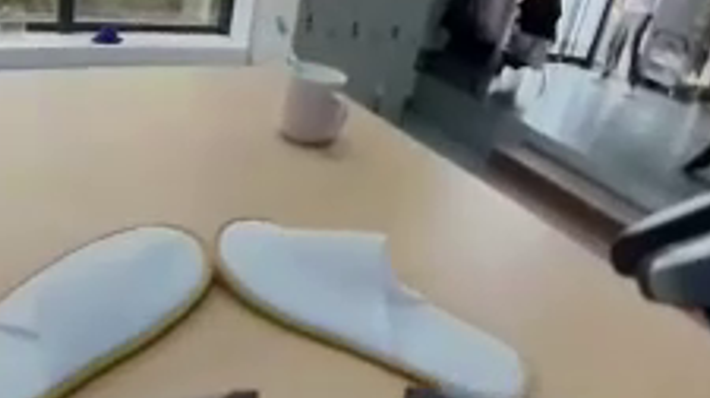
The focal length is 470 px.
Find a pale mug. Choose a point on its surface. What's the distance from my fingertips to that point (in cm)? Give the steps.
Where the fingertips would meet: at (339, 375), depth ≈ 11.0 cm
Pale mug: at (317, 105), depth ≈ 60.6 cm
Forward = object depth - fingertip depth = 60.6 - 11.0 = 49.6 cm
Right of the fingertips ≈ 0.5 cm
Down from the fingertips ≈ -11.9 cm
Distance = √(forward² + right² + down²) = √(49.6² + 0.5² + (-11.9)²) = 51.0 cm
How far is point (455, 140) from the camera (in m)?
2.76
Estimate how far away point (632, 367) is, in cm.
34.0
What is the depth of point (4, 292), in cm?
30.5
